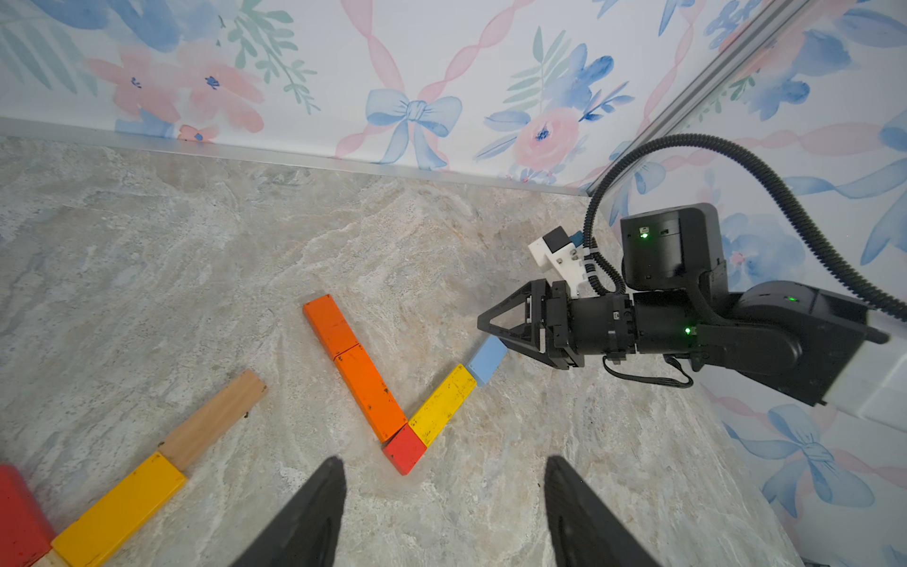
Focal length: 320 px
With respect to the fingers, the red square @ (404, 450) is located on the left.
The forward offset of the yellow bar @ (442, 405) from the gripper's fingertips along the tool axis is 18.6cm.
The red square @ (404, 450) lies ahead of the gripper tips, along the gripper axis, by 14.2cm.
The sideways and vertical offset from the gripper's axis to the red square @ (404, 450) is 4.1cm to the left and 17.5cm down.
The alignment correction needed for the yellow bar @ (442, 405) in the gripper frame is 0.5cm to the left and 16.8cm down.
